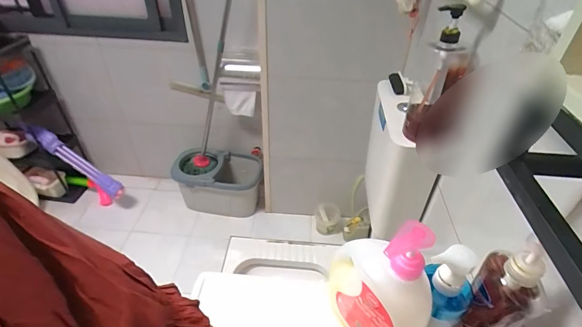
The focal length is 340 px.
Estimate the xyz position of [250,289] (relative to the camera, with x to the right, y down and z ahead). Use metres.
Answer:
(-0.068, 0.215, 0.571)

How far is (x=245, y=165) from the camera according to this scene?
1.80m

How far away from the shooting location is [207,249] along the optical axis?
165.9 cm

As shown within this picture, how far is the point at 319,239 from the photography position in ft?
5.37

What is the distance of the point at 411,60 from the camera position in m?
1.18

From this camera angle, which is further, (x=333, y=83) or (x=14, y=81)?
(x=14, y=81)

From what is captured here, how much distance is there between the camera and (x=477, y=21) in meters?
0.64

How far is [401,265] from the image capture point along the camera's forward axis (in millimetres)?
373

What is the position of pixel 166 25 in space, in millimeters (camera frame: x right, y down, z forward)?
(-563, -624, 1520)

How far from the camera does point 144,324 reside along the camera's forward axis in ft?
0.85

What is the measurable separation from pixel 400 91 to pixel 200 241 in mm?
1186

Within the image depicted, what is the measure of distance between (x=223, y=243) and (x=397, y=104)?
44.31 inches

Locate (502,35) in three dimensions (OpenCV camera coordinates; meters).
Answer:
(0.394, -0.240, 0.627)

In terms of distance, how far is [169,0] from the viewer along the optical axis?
1.47 meters

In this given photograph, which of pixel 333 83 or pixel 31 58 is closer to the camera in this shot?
pixel 333 83

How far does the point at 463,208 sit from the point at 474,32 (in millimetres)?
404

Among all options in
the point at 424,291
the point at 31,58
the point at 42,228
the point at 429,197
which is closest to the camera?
the point at 42,228

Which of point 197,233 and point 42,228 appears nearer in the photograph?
point 42,228

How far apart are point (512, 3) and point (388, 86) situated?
41.2 cm

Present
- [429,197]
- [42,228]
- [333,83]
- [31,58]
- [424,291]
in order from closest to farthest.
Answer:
[42,228] → [424,291] → [429,197] → [333,83] → [31,58]

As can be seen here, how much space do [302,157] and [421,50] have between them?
2.400 feet

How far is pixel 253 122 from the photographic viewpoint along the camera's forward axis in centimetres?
161.1

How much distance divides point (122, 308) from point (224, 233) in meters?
1.50
